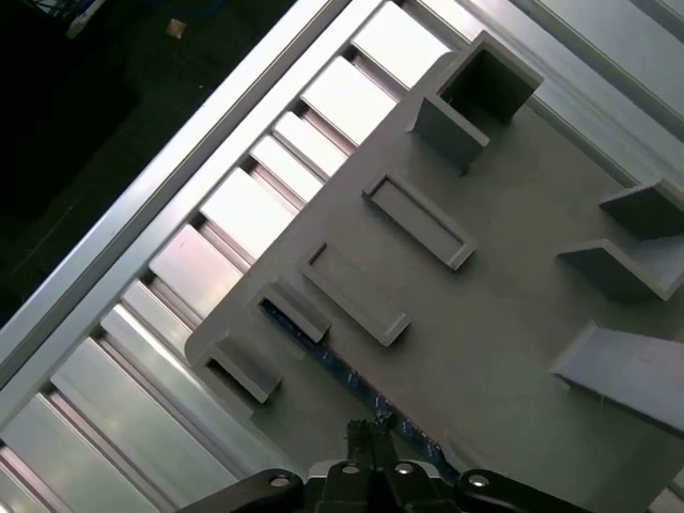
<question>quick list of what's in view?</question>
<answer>grey board with holders, dark blue speckled strip, slatted metal surface, black gripper</answer>
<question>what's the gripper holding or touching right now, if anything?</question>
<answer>The black gripper's fingertips appear to be at a long, thin dark blue strip with light speckles.</answer>
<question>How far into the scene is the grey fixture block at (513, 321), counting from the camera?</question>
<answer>~0.204 meters</answer>
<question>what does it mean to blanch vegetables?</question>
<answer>boil briefly, then chill in ice water</answer>
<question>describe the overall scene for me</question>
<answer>A grey board with raised slots, shallow rectangular frames and box-like holders sits on a slatted silvery metal surface. A thin dark blue speckled strip lies diagonally across the board, with a black gripper at the bottom edge of the view. The top left corner beyond the metal surface is dark.</answer>
